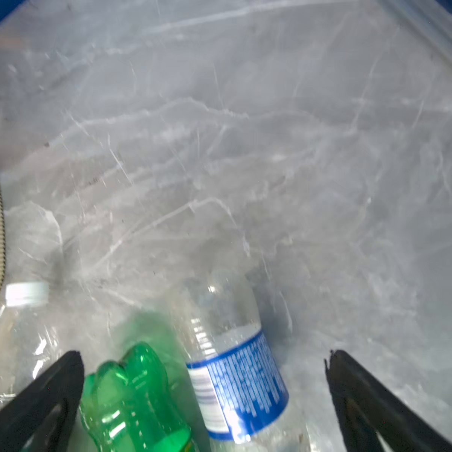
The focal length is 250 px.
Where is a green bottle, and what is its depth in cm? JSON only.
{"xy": [131, 418], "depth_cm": 16.8}
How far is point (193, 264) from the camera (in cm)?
22.5
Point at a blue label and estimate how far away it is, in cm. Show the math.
Location: (242, 394)
Endpoints: (200, 408), (280, 375)
Apparent span = sqrt((280 - 200)^2 + (408 - 375)^2) = 87 px
Physical span ≈ 5.0 cm
Distance from the camera = focal length * physical span / apparent span = 250 * 5.0 / 87 = 14.4 cm
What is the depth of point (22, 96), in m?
0.34
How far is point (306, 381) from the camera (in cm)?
18.2
